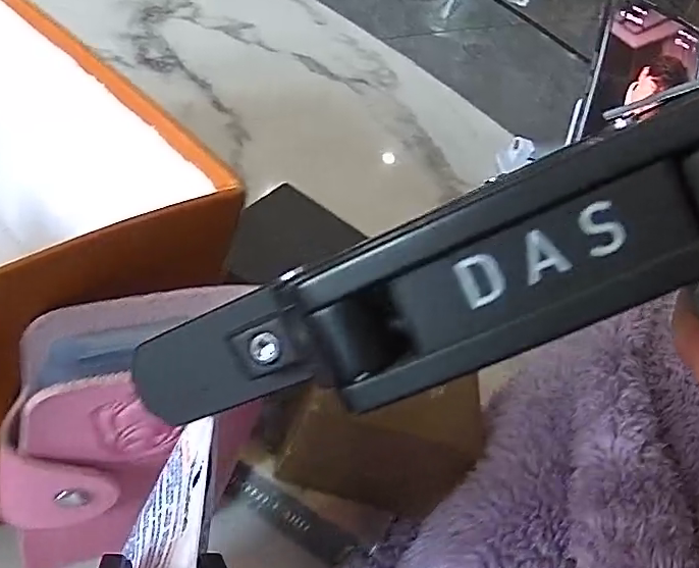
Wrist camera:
Less than 20 cm from the camera: is that where the thin white-and-blue packet is? (yes/no)
Answer: Yes.
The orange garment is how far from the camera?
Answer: I'd need a view that shows the orange garment, and this one doesn't.
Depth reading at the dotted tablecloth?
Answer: I can't spot any dotted tablecloth.
Now determine: point <271, 560> or point <184, 474>, which is farther from the camera?
Answer: I'd go with point <271, 560>.
Any idea how far point <6, 534> is from point <50, 78>?
Answer: About 14.9 cm, straight-line.
